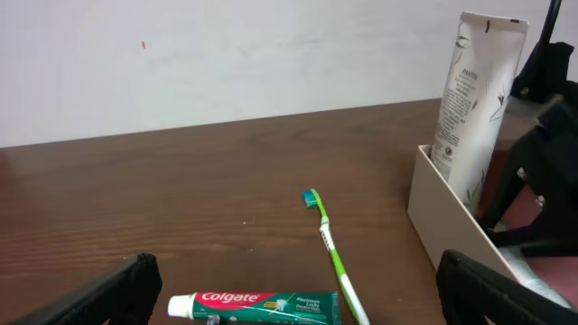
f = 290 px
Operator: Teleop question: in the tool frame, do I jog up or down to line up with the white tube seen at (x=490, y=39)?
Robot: Up.
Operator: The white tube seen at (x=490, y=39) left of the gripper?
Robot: No.
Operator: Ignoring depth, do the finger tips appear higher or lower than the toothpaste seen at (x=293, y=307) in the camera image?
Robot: Higher.
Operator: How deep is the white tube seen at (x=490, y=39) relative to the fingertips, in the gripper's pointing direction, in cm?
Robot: About 15.9 cm.
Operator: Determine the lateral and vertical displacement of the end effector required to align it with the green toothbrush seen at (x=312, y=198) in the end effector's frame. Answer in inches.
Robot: Right: 1.0 in; down: 5.3 in.
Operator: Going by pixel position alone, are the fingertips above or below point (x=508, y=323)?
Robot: Above.
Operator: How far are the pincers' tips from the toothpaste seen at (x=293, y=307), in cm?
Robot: About 17.2 cm.
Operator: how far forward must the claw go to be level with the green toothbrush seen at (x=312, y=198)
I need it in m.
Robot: About 0.247 m.
